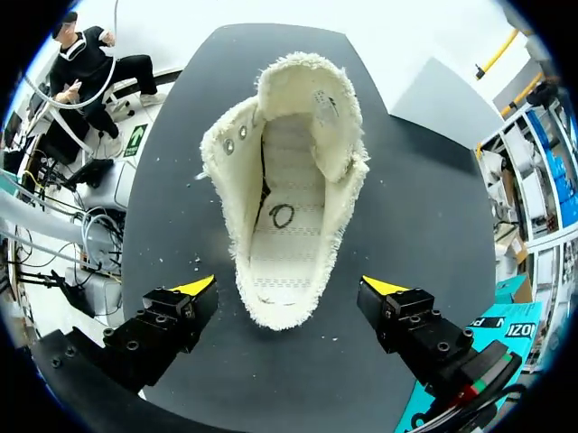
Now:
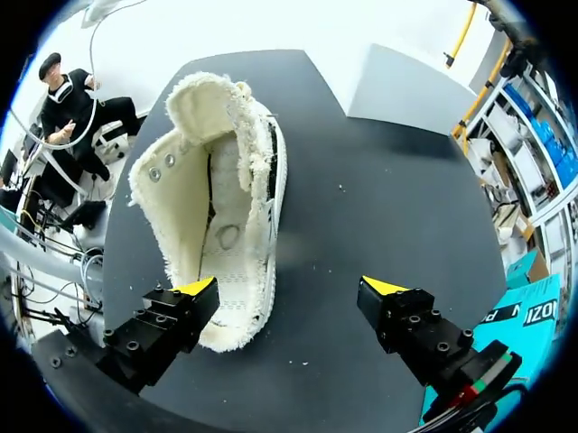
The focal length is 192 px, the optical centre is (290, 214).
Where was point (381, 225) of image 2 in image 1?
[410, 223]
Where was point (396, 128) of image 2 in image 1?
[429, 134]
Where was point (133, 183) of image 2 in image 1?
[207, 154]
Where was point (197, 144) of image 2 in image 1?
[269, 120]
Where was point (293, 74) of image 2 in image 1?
[337, 59]
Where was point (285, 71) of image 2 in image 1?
[330, 55]
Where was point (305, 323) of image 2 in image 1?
[342, 302]
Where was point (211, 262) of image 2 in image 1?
[264, 239]
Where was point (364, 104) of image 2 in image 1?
[407, 107]
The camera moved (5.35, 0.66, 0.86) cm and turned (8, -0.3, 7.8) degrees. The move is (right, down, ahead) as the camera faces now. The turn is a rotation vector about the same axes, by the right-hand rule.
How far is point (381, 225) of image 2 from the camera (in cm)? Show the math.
Same point in image 1: (410, 223)
Lens distortion: too large to triangulate
Depth ~ 19.9 cm
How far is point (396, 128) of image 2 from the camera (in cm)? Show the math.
Same point in image 1: (429, 134)
Lens distortion: too large to triangulate
Depth ~ 27.9 cm
